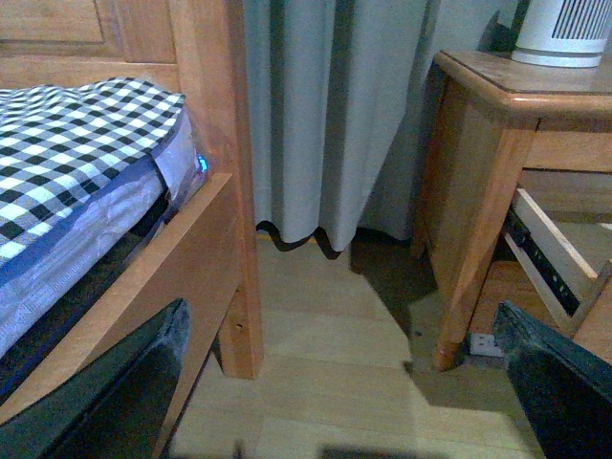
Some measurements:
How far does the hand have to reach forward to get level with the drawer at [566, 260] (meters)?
0.232 meters.
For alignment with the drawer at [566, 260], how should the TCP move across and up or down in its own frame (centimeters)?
Move 24.8 centimeters right and 13.8 centimeters down.
